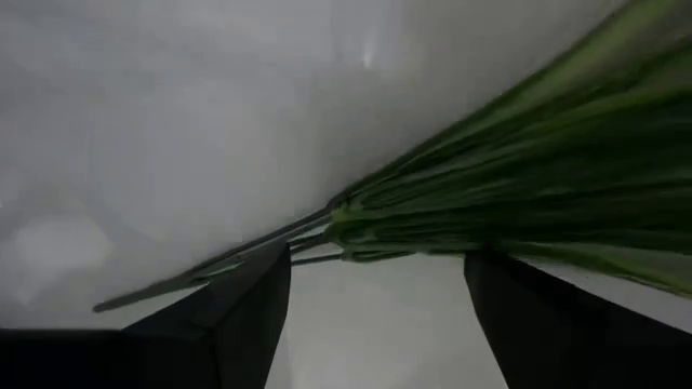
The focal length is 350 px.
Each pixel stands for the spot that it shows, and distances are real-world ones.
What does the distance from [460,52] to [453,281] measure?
73mm

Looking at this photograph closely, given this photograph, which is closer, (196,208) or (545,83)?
(545,83)

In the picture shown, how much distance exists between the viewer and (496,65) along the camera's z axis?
0.087 m

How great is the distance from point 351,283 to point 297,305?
30 mm

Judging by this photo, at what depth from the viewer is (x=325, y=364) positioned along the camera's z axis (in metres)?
0.163

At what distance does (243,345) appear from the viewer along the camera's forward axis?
0.069 meters

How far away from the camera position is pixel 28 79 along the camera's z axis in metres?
0.140

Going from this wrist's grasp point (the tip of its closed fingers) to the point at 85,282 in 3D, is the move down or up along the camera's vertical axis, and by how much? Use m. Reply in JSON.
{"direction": "down", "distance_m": 0.031}

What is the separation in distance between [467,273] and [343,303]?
5.5cm

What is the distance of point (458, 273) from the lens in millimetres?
119

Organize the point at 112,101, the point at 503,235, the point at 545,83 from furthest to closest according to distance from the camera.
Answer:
the point at 112,101, the point at 503,235, the point at 545,83

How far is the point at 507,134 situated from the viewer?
96mm

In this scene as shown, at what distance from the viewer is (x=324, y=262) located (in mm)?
134

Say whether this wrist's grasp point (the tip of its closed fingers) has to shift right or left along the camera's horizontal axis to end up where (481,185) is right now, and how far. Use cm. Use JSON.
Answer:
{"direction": "right", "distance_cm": 2.9}

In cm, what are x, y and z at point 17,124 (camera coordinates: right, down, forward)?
(-14.7, -3.2, 15.4)

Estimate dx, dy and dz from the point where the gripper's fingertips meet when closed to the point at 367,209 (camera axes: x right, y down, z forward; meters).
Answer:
(-0.005, -0.014, 0.008)

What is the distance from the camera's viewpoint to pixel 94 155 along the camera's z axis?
0.148 metres

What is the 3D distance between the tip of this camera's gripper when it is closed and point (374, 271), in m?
0.022

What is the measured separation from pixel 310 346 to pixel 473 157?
0.370ft

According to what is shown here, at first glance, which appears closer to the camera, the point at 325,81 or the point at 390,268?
the point at 325,81

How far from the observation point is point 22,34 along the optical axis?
0.130m

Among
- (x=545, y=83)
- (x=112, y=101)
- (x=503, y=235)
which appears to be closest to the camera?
(x=545, y=83)

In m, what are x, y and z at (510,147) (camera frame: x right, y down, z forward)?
(0.045, -0.014, 0.097)

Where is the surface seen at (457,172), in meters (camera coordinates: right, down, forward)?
(0.032, -0.007, 0.104)

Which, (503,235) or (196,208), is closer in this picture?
(503,235)
